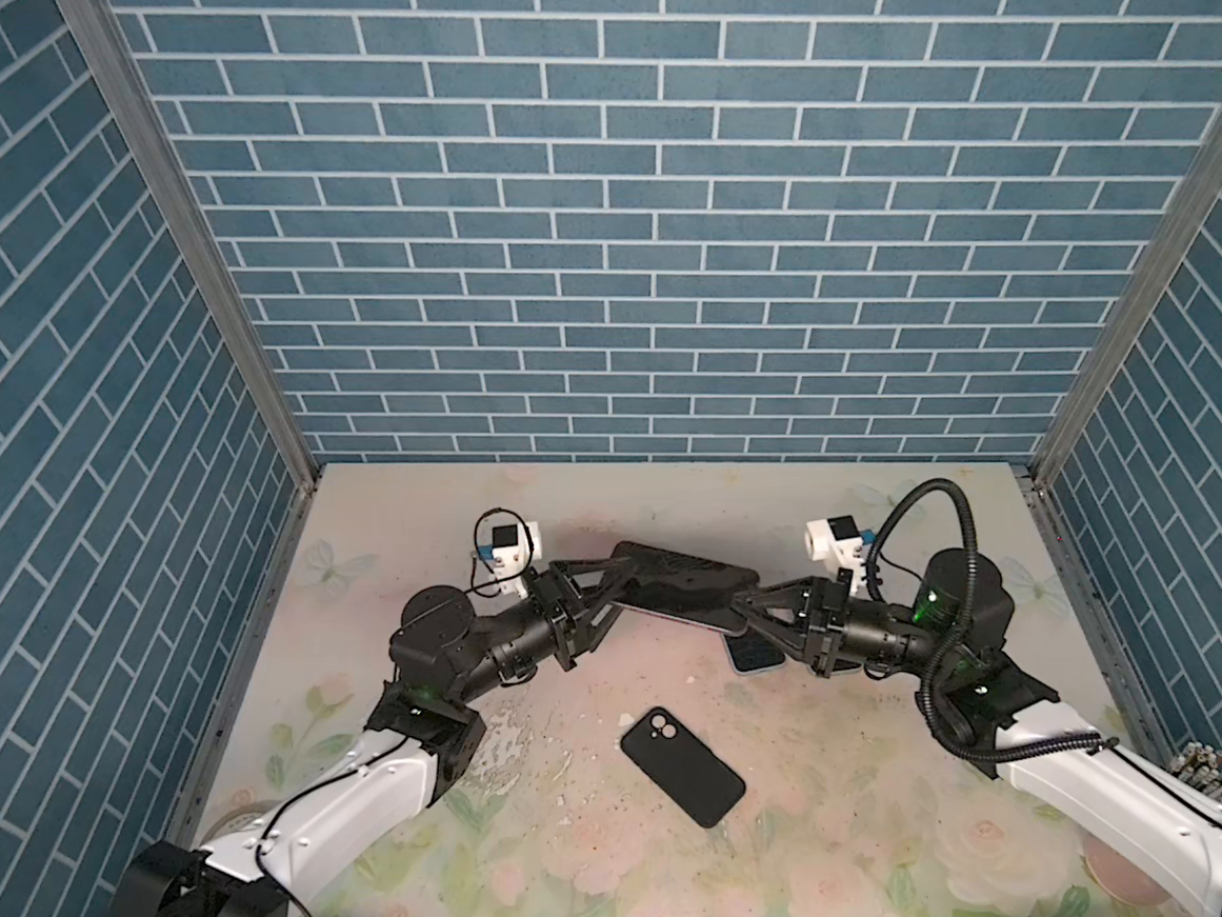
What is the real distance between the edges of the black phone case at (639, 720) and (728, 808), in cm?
14.8
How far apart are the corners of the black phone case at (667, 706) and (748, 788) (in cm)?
13.5
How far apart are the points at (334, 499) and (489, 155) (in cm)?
59.0
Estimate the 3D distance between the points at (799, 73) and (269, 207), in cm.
63.8
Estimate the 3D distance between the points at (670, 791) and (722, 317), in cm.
61.9
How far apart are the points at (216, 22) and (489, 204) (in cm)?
31.4
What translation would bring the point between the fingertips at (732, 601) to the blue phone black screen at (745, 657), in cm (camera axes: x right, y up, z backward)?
4.9, -9.5, -28.4
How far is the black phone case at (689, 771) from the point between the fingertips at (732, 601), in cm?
30.3
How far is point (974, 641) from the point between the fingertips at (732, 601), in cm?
21.2
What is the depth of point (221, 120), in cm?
86.1
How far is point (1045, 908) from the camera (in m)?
0.825
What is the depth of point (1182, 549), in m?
0.963
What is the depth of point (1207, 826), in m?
0.471
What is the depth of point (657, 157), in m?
0.894
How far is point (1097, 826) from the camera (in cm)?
52.9
